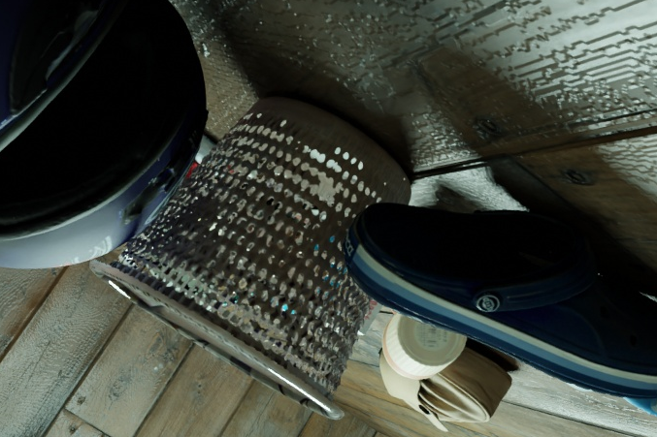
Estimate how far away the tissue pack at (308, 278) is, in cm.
103.7
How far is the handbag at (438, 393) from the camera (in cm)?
115.5
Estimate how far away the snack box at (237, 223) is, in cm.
103.4
